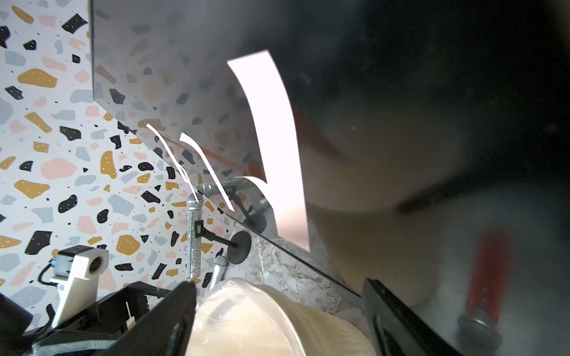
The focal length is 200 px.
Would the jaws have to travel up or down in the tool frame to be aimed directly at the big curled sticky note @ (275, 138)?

up

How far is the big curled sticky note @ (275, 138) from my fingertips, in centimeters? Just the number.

6.7

